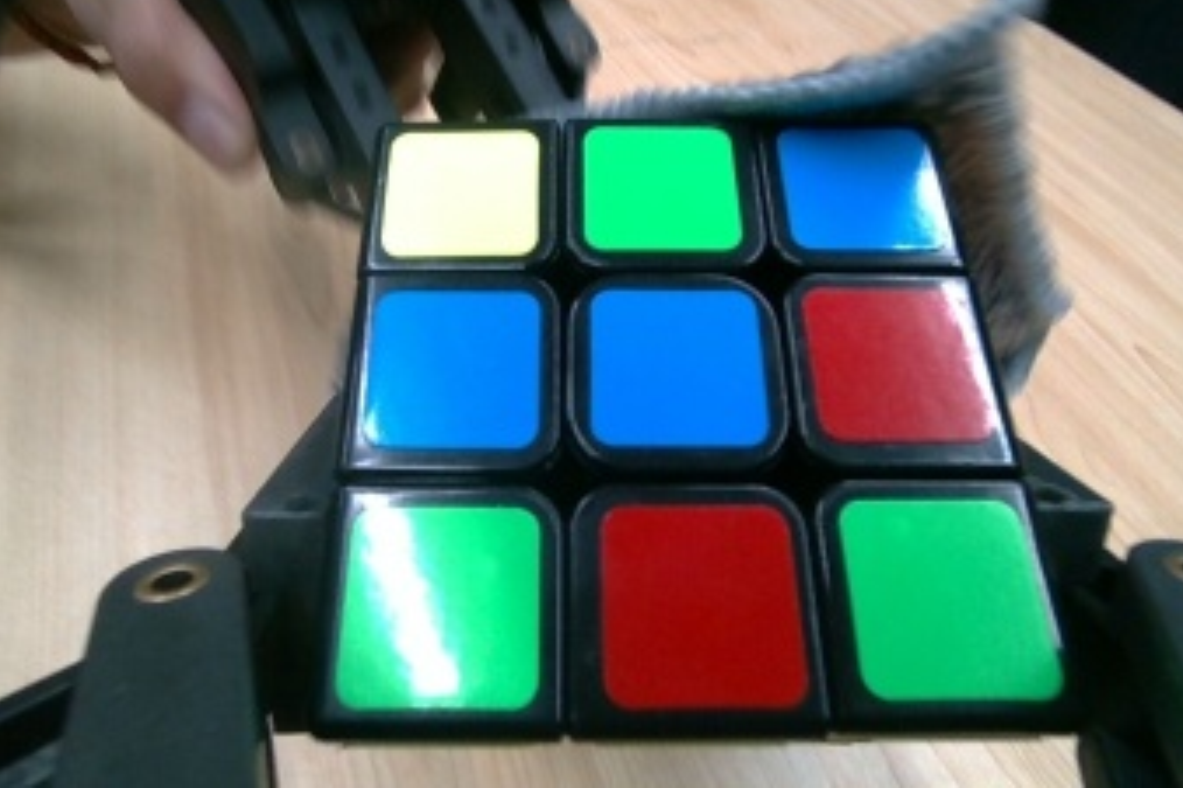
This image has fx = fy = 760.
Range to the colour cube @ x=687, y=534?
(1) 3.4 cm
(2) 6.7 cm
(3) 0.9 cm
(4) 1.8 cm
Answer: (2)
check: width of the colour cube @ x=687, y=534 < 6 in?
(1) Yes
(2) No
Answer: (1)
